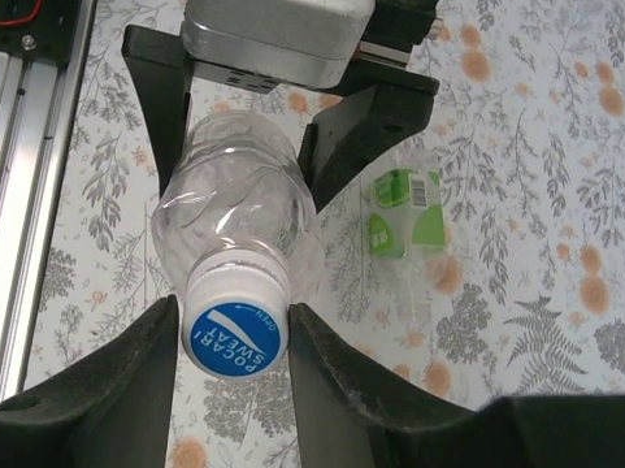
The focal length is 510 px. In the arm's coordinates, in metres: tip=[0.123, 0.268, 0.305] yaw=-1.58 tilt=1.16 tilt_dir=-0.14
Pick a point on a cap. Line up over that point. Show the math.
Cap: pixel (235, 328)
Spot straight below the gripper: (231, 313)
Gap right in the image ≈ -0.003 m
Gap up in the image ≈ -0.006 m
Image right, in the arm's axes = (cos(yaw), sin(yaw)) = (cos(-1.58), sin(-1.58)) = (-0.009, -1.000)
Image up, in the arm's axes = (-sin(yaw), cos(yaw)) = (1.000, -0.009)
Move = gap right * image right + gap up * image up = -0.003 * (-0.009, -1.000) + (-0.006) * (1.000, -0.009) = (-0.006, 0.003) m
New position = tip + move = (0.123, 0.268) + (-0.006, 0.003) = (0.117, 0.271) m
Distance to move = sqrt((-0.006)^2 + 0.003^2) = 0.007 m
Lined up before moving (within 0.02 m)? 0.007 < 0.02, so yes
